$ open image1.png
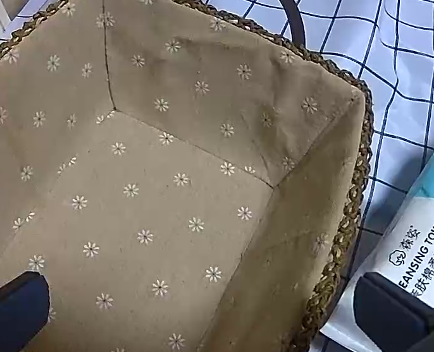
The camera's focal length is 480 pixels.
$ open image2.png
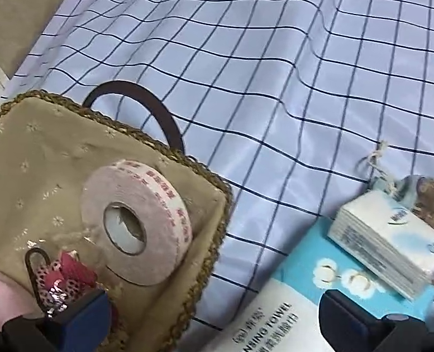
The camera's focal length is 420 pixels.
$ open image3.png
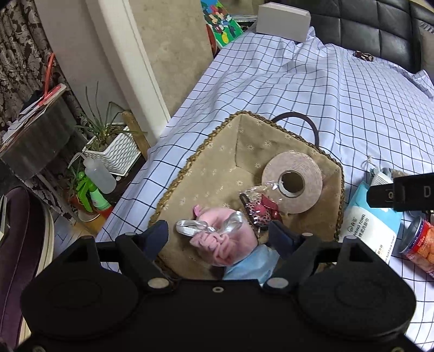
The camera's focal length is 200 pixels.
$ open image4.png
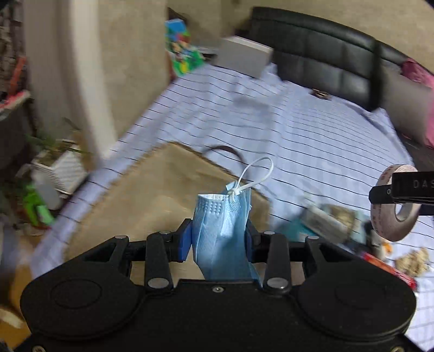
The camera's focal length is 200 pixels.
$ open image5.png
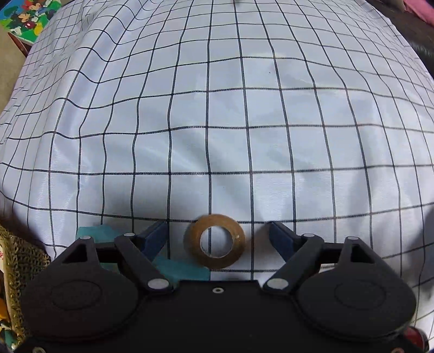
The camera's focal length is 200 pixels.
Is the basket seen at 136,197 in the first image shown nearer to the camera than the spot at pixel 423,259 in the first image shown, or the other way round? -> The spot at pixel 423,259 in the first image shown, by the look of it.
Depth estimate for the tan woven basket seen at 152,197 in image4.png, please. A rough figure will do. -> I'd estimate 29 cm.
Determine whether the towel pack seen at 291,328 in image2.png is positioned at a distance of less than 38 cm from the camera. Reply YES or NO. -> YES
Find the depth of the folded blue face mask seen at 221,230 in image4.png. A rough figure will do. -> I'd say 12 cm.
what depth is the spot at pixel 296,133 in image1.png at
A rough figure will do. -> I'd say 27 cm.
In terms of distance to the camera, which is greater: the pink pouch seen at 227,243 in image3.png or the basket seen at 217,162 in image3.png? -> I think the basket.
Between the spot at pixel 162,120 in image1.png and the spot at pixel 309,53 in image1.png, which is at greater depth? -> I'd go with the spot at pixel 162,120 in image1.png.
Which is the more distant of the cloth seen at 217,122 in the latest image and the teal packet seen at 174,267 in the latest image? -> The cloth is further.
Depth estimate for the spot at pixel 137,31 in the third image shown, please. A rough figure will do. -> About 34 cm from the camera.
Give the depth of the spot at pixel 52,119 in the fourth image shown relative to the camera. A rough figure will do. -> Maybe 46 cm.
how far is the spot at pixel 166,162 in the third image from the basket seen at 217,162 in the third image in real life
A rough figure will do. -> I'd say 11 cm.
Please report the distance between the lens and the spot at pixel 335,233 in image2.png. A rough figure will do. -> Depth: 26 cm.
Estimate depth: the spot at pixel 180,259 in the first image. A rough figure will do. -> Estimated at 27 cm.
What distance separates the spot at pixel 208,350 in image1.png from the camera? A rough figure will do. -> Maybe 24 cm.
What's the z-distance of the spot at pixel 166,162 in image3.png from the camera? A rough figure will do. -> Looks like 33 cm.
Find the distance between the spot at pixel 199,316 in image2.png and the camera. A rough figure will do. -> 31 cm or so.
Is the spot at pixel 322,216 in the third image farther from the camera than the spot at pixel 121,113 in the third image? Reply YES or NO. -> NO
